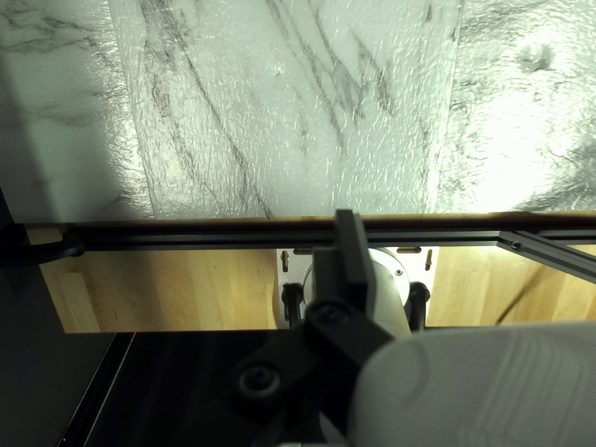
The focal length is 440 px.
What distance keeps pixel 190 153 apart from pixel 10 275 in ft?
1.188

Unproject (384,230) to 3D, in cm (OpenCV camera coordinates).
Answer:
(9.4, 0.8, 49.8)

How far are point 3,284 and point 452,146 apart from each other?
596mm

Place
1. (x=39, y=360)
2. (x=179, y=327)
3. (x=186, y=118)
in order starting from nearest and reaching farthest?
(x=186, y=118) → (x=179, y=327) → (x=39, y=360)

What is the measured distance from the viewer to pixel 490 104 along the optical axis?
43.6 centimetres

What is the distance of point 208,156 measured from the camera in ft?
1.524

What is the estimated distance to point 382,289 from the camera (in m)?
0.471

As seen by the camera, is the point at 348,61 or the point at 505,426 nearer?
the point at 505,426

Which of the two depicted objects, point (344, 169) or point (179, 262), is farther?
point (179, 262)

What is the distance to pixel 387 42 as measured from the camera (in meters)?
0.410

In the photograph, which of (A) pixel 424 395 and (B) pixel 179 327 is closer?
(A) pixel 424 395

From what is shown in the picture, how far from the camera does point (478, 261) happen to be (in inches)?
20.93

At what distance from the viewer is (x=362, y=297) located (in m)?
0.114

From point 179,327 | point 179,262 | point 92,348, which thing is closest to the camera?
point 179,262

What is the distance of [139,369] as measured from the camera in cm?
89.9

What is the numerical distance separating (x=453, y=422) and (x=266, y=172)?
41.7 centimetres

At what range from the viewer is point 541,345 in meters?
0.079

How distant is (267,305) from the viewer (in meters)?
0.567

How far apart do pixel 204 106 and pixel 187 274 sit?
20.5 centimetres

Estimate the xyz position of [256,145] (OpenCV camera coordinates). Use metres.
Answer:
(-0.042, -0.078, 0.459)

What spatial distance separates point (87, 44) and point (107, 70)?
0.026m

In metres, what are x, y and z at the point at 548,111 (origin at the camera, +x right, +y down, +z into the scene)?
(0.240, -0.107, 0.439)

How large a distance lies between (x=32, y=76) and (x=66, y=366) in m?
0.511
